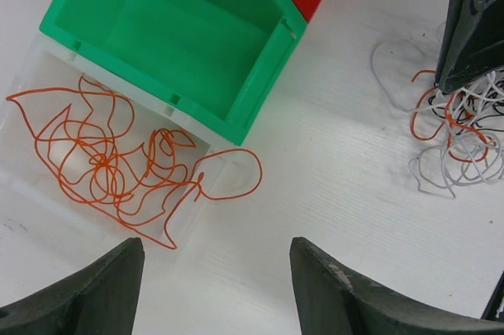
Looking at this frame, should the TCP go left to align with the green plastic bin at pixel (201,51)? Write 1 for yes and 0 for no. 1
Distance of the green plastic bin from the lens? Report lengths in inches. Digits only. 13.4
